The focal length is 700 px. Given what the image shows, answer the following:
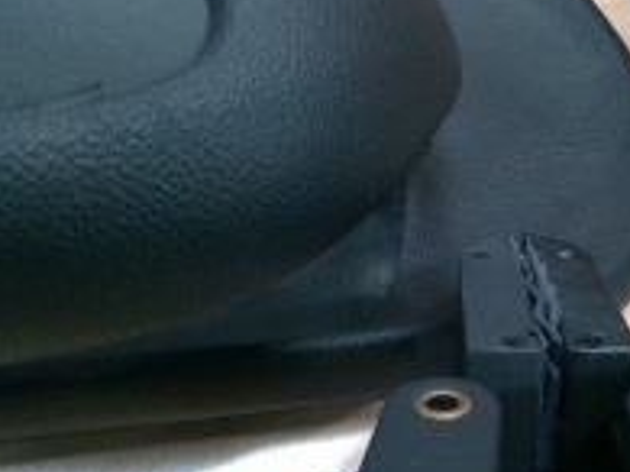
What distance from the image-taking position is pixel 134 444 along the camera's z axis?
114 mm

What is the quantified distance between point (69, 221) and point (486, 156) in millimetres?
71

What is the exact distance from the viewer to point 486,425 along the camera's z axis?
0.07m

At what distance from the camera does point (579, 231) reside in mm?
115

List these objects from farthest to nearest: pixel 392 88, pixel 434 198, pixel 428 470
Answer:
pixel 434 198 > pixel 392 88 > pixel 428 470

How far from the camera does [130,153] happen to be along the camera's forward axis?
7.5 cm

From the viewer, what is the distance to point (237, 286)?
8.3 centimetres

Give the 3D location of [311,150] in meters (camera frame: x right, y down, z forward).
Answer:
(0.000, -0.009, 0.080)

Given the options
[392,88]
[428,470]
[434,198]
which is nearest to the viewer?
[428,470]

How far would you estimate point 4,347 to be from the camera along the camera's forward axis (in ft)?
0.26

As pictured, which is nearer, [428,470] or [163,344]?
[428,470]

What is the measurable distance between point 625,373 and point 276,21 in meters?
0.06

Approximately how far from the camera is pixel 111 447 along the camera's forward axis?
4.45 inches

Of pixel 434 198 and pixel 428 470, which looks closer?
pixel 428 470

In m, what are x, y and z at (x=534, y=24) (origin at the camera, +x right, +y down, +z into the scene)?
(0.046, -0.044, 0.143)

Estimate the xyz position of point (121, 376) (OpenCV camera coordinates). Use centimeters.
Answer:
(-2.6, 2.0, 10.4)

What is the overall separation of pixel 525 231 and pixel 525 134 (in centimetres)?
2.3

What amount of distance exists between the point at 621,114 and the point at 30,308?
0.11 meters

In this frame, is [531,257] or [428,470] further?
[531,257]

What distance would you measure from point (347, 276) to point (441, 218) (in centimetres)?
1.9

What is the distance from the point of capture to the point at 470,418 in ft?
0.23

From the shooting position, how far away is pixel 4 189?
0.239 ft

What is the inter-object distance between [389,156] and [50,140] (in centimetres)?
3.7
